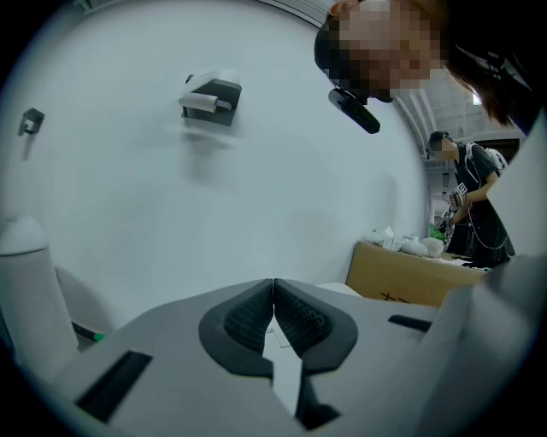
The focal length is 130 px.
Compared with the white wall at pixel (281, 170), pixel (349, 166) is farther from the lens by 14 centimetres.
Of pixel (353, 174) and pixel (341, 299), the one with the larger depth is pixel (353, 174).
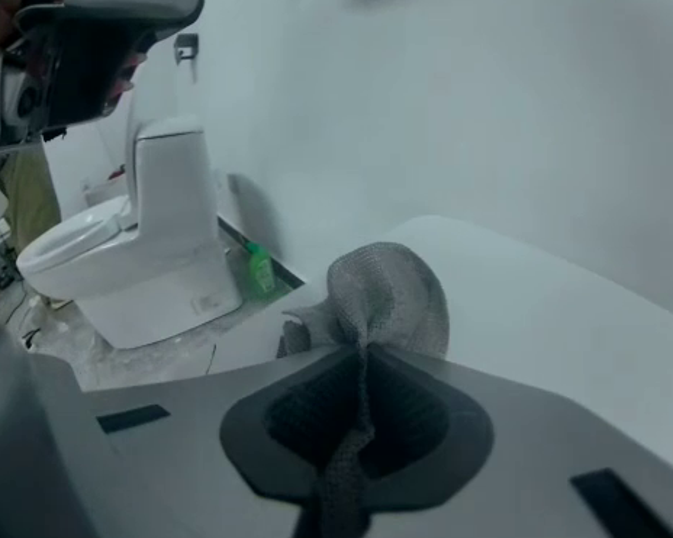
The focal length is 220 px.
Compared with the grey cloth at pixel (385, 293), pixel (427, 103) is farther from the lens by 13 centimetres.
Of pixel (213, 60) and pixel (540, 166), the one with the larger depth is pixel (213, 60).
